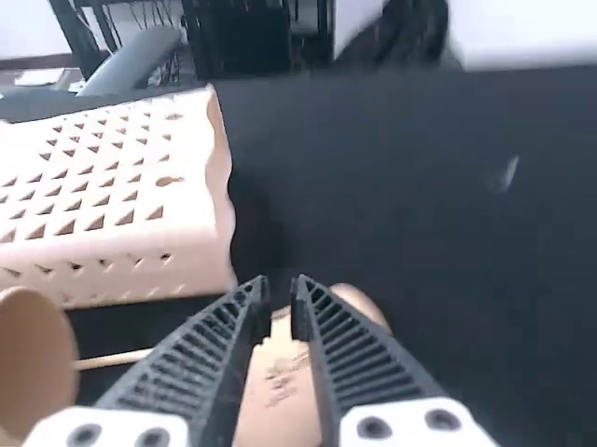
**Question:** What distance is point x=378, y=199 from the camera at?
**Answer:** 282 millimeters

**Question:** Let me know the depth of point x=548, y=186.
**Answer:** 270 millimeters

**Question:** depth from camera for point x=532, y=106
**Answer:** 314 millimeters

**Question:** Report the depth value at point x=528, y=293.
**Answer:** 232 millimeters

